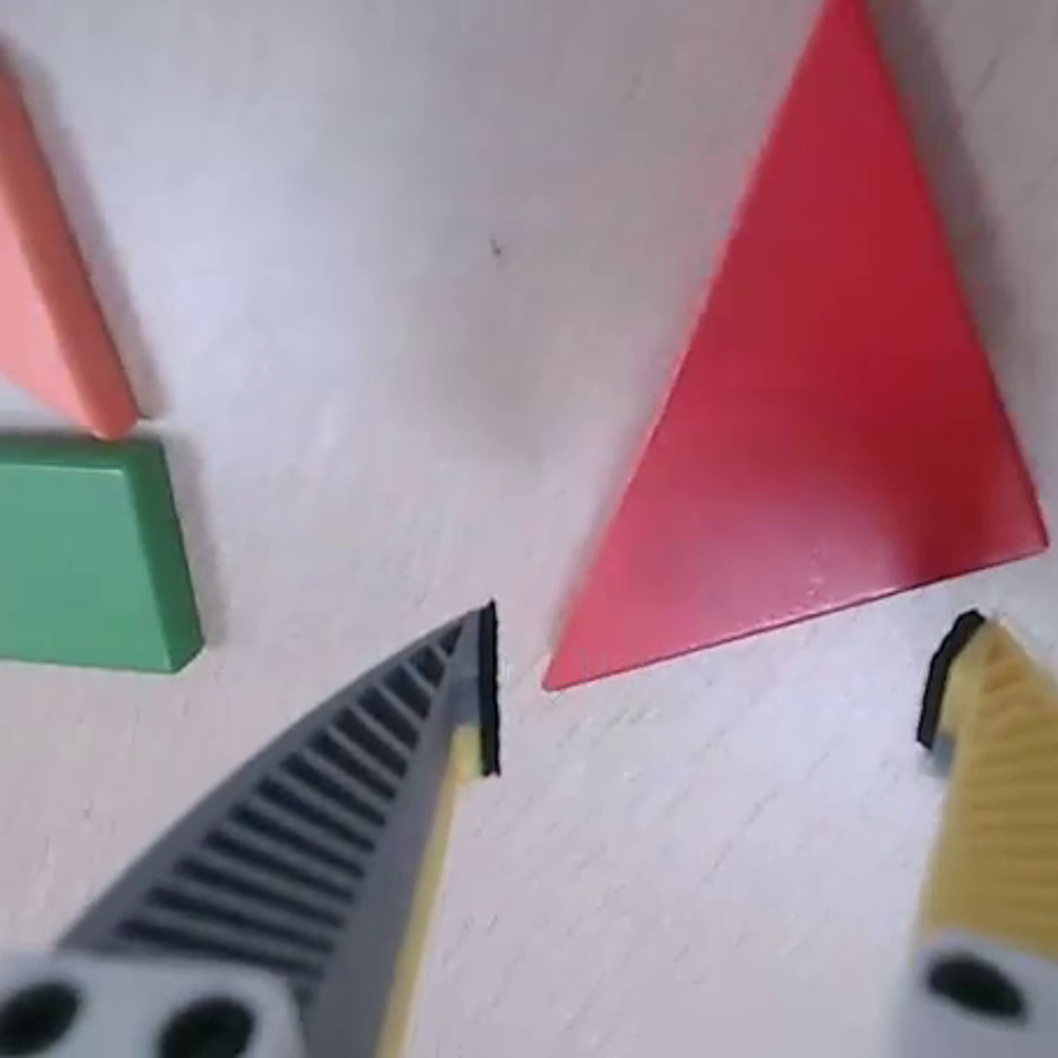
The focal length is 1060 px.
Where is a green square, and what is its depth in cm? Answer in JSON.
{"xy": [63, 552], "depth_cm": 16.0}
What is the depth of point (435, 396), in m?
0.144
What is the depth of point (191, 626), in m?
0.166
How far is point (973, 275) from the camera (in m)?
0.122
